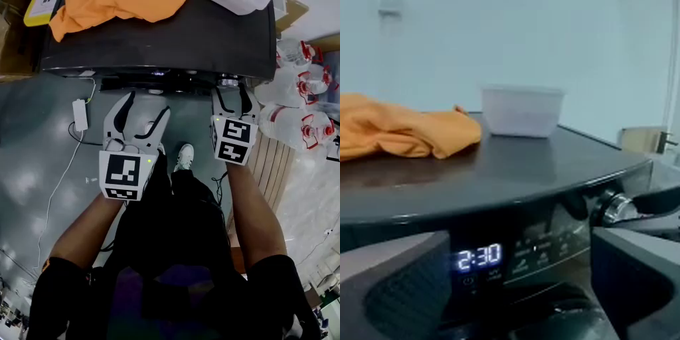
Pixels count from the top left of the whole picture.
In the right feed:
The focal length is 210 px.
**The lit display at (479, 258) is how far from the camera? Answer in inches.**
7.7

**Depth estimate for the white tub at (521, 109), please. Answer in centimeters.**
36.7

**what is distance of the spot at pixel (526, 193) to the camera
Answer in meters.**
0.206

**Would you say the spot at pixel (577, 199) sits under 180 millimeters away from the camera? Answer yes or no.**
No.

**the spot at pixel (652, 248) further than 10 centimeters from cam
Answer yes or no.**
No.

